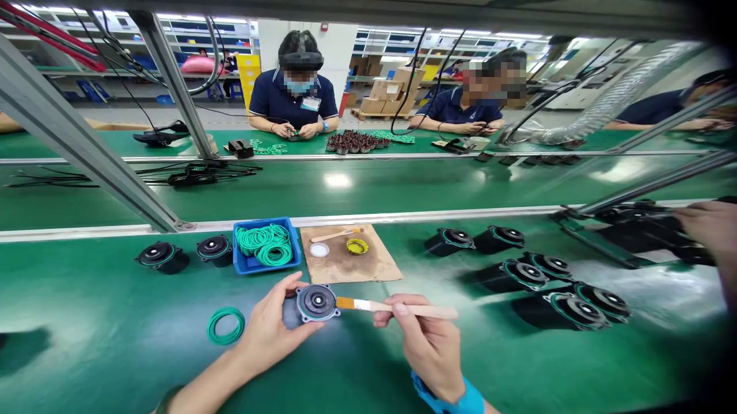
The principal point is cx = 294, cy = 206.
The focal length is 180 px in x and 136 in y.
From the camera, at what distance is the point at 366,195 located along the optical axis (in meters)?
0.994

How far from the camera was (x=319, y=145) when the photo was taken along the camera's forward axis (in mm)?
880

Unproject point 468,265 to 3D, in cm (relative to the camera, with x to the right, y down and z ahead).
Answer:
(38.4, 17.2, 40.0)

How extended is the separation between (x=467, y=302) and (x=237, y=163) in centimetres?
82.6

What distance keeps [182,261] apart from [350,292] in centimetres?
33.0

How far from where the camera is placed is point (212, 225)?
0.455m

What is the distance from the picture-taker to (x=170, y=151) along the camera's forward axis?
84.2cm

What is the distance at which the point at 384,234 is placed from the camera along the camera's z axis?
447 millimetres

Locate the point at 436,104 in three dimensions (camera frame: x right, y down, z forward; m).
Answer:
(0.837, -0.803, 1.074)

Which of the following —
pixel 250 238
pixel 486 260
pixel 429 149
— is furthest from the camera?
pixel 429 149

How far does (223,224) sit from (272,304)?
28.7 cm

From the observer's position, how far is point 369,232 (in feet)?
1.473

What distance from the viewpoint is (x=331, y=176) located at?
86.0 centimetres

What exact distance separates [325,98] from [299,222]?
941 mm

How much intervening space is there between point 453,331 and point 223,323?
12.23 inches

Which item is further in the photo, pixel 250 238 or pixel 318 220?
pixel 318 220

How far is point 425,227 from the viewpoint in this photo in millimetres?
471

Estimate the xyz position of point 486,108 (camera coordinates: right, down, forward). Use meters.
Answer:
(1.158, -0.784, 1.092)

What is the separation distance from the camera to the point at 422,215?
0.524 meters

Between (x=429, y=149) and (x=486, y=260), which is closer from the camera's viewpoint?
(x=486, y=260)

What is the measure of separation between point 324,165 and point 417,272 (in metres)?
0.610

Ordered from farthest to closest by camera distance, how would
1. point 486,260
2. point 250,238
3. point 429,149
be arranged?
1. point 429,149
2. point 486,260
3. point 250,238
